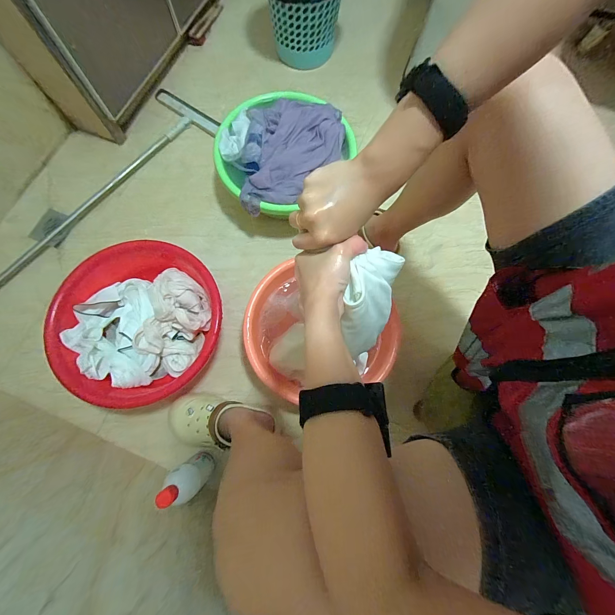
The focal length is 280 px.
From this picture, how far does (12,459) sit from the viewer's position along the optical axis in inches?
18.42

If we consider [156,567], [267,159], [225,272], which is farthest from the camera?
[225,272]

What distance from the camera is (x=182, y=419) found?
0.62 meters

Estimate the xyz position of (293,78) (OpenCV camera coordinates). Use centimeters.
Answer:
(-4.7, -79.3, 98.0)

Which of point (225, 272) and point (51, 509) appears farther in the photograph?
point (225, 272)

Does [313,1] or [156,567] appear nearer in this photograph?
[156,567]

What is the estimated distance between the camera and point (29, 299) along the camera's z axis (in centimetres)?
76.0

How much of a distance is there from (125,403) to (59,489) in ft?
0.53

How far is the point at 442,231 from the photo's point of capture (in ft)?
2.71

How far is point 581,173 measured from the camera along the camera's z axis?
104.3 centimetres

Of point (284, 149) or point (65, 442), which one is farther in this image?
point (284, 149)

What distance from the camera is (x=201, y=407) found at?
2.089 ft

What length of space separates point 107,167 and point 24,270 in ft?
1.27

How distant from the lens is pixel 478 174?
1.13 meters

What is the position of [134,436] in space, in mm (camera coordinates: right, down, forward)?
(-406, 303, 663)

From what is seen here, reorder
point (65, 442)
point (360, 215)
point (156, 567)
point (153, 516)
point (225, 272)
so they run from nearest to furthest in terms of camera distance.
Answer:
point (360, 215) < point (156, 567) < point (153, 516) < point (65, 442) < point (225, 272)

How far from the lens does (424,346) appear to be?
750mm

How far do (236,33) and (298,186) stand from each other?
0.74 metres

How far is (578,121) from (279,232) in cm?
113.0

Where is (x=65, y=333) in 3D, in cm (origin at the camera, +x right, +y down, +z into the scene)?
(-52.7, 5.7, 61.6)

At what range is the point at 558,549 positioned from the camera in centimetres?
24.0

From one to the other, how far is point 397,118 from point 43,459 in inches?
29.19

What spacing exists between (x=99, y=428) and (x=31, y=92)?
89.1 centimetres
